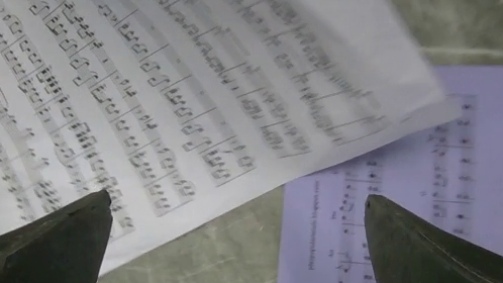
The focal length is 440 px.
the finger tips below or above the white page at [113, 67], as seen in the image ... below
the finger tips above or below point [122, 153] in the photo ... below
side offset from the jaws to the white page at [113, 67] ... left by 8.4 cm
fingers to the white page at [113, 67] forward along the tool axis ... 14.1 cm
